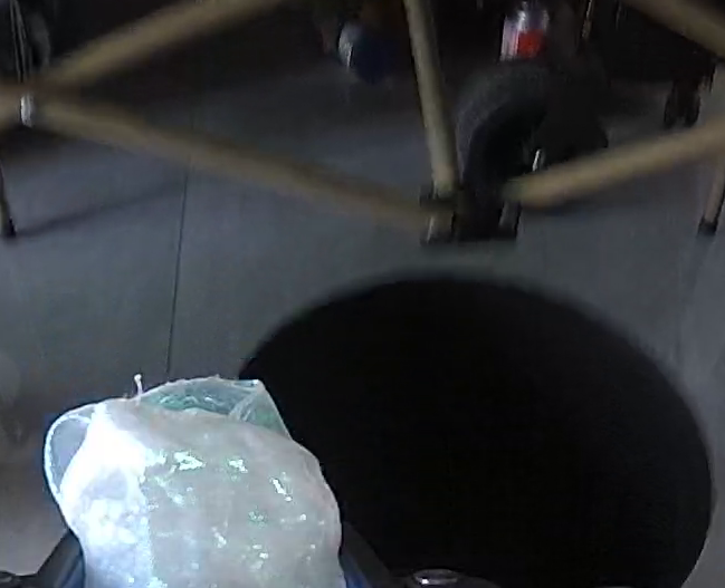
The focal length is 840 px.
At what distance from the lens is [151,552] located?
11.3cm

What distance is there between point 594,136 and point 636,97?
391mm

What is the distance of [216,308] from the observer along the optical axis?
2.669 ft

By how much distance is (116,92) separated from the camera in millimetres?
1165

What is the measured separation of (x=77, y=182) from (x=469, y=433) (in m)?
0.680

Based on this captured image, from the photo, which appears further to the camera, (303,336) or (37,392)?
(37,392)

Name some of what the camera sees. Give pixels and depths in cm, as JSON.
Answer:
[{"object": "bin", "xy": [479, 441], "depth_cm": 48.6}, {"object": "crumpled plastic wrapper", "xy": [194, 519], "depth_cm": 11.8}]

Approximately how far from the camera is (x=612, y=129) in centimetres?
112.0

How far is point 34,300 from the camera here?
0.810m

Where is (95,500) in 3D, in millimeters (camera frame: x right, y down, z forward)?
(-40, 32, 120)

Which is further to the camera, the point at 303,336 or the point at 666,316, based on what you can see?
the point at 666,316

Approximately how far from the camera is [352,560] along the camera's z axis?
0.393 ft

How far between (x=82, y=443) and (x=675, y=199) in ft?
3.228

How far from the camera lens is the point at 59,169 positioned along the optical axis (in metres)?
1.003

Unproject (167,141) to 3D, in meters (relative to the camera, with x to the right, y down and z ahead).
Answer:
(-0.084, -0.068, 0.356)

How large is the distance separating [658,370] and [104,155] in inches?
32.72

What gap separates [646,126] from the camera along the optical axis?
113.3cm
